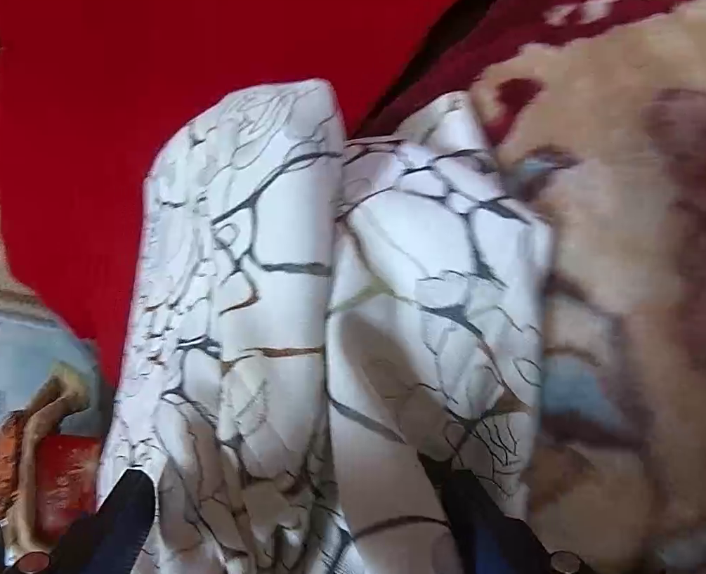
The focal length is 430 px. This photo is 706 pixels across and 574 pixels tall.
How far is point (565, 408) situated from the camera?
0.333 ft

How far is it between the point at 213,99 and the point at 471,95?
0.234 metres

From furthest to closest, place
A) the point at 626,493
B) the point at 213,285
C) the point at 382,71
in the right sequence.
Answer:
the point at 382,71
the point at 213,285
the point at 626,493

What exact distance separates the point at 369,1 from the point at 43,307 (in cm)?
146.2

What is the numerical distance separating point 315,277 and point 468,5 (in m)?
0.204

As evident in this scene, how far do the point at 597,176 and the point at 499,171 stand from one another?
45 millimetres

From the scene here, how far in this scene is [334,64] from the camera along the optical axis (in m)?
0.267

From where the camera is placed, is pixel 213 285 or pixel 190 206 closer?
pixel 213 285

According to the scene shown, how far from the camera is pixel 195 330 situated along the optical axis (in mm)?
125

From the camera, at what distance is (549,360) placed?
0.111 m

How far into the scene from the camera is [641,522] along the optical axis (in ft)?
0.232

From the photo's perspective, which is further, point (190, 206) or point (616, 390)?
point (190, 206)

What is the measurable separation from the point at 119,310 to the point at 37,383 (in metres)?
0.841

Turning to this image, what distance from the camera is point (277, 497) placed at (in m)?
0.091

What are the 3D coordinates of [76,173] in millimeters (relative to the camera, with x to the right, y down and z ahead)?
(-357, -167, 475)

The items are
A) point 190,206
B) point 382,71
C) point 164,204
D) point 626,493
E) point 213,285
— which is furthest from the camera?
point 382,71

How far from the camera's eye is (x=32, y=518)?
0.678 meters

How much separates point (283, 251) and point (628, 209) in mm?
93

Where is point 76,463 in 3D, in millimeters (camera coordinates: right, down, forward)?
(-678, 421, 835)

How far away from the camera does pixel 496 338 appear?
0.329 ft

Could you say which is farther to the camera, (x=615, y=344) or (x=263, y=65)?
(x=263, y=65)

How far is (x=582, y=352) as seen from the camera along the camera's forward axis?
103 mm

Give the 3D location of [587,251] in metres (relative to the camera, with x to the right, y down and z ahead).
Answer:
(0.067, -0.012, 0.110)
